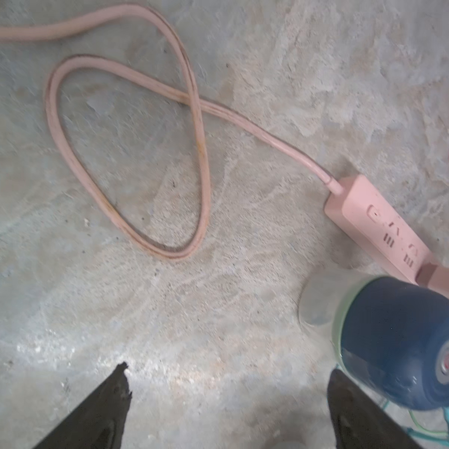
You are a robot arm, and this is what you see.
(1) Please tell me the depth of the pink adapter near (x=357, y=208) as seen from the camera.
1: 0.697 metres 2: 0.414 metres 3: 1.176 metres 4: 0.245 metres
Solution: 4
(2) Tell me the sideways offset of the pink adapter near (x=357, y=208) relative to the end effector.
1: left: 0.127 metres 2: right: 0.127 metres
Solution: 2
